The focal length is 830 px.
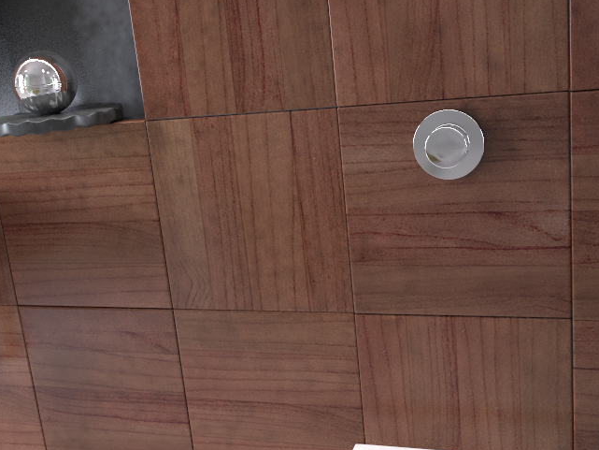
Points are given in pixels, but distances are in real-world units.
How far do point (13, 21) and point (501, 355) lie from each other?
3.31ft

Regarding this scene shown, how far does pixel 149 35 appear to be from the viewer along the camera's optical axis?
1268 mm

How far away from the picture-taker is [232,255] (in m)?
1.32

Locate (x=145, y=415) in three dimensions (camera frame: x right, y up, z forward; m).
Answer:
(-0.28, -0.34, 1.46)

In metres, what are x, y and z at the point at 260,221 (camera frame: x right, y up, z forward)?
(-0.06, 0.01, 1.29)

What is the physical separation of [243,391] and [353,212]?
1.23ft

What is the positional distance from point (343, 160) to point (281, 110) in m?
0.12

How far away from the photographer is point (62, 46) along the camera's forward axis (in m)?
1.45

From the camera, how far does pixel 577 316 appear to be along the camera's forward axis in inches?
46.1

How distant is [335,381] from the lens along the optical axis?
1.33 m

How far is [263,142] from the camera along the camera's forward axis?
1.26m

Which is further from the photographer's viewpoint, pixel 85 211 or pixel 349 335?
pixel 85 211

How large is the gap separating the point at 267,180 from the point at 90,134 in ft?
1.03

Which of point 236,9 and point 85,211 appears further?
point 85,211

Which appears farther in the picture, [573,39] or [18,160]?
[18,160]

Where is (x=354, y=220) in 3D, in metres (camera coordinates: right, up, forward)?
(0.08, 0.01, 1.24)

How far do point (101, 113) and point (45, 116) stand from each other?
0.31ft

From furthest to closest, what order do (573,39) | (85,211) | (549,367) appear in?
(85,211) > (549,367) > (573,39)

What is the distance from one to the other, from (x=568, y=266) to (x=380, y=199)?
28cm

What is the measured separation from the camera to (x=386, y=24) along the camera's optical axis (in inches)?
45.4

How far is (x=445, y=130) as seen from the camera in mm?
1133

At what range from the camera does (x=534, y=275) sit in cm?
118

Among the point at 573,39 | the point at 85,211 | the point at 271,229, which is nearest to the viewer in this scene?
the point at 573,39
